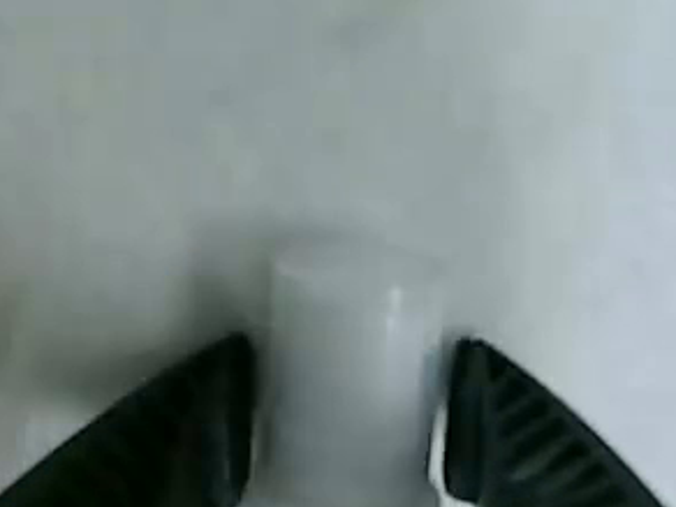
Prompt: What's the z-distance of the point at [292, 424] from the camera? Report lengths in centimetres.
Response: 13.1

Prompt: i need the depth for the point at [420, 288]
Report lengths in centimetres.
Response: 13.2

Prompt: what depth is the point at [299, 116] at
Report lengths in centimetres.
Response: 12.9

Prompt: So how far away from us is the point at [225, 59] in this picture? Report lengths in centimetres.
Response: 12.6

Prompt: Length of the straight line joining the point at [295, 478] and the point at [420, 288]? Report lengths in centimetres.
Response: 2.9

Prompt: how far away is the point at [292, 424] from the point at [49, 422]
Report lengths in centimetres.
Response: 3.3

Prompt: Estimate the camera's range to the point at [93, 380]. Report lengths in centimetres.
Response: 13.7

